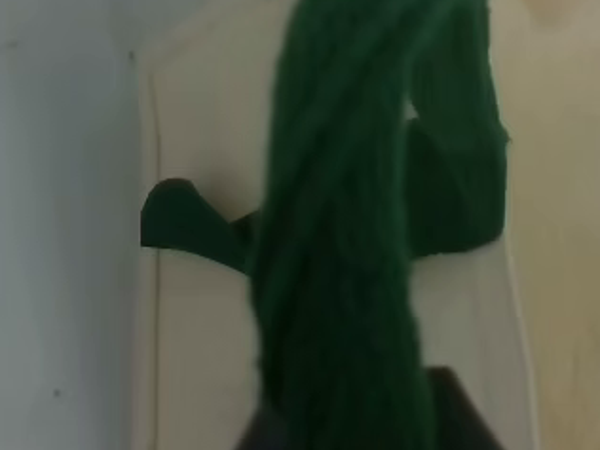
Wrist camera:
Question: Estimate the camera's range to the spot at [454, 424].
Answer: about 4.2 inches

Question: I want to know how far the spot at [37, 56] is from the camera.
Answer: about 19.3 inches

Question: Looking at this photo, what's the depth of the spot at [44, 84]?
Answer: about 19.3 inches

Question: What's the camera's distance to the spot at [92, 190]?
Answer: about 19.0 inches

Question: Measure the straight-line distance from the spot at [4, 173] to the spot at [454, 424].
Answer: about 15.9 inches

